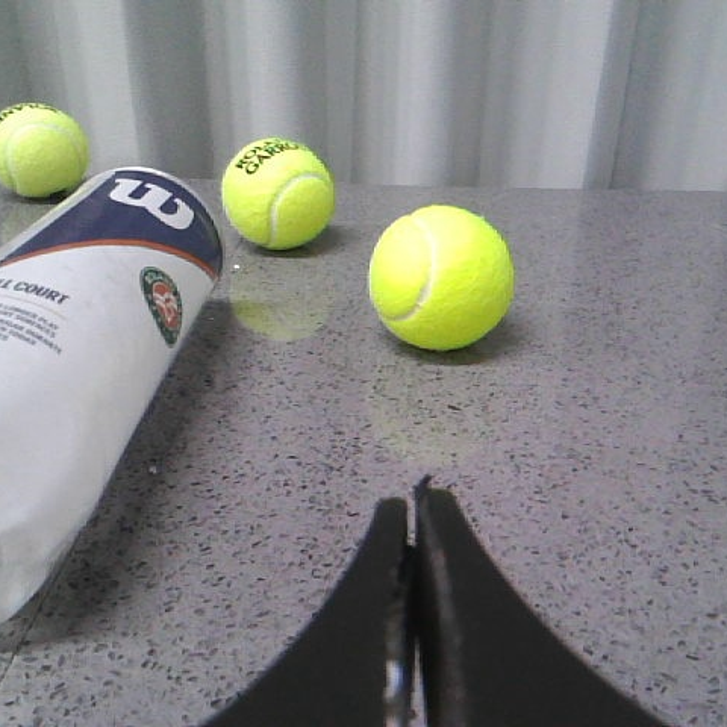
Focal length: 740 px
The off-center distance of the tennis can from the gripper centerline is 9.8 centimeters to the left.
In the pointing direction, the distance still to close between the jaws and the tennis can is 8.8 centimeters.
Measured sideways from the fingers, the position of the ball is 1.2 centimeters to the right.
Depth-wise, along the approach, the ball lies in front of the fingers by 21.0 centimeters.
